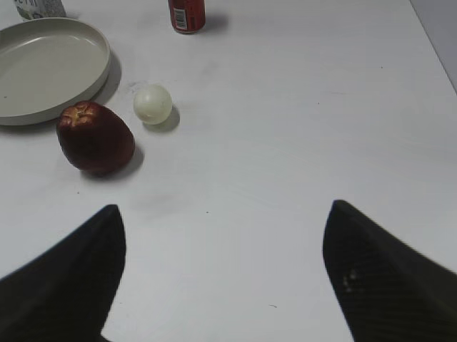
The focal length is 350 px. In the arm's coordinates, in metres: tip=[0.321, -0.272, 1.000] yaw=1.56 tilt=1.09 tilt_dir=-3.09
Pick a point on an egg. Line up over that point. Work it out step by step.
Egg: at (153, 104)
Going straight down, the gripper lands: below the picture
Gap right in the picture ~ -0.100 m
Gap up in the picture ~ 0.244 m
Picture right, in the arm's axes = (cos(yaw), sin(yaw)) = (cos(1.56), sin(1.56)) = (0.011, 1.000)
Picture up, in the arm's axes = (-sin(yaw), cos(yaw)) = (-1.000, 0.011)
Move = gap right * picture right + gap up * picture up = -0.100 * (0.011, 1.000) + 0.244 * (-1.000, 0.011) = (-0.245, -0.097) m
New position = tip + move = (0.321, -0.272) + (-0.245, -0.097) = (0.076, -0.369) m
Distance to move = sqrt((-0.245)**2 + (-0.097)**2) = 0.264 m
Lined up to begin with (within 0.02 m)? 0.264 >= 0.02, so no
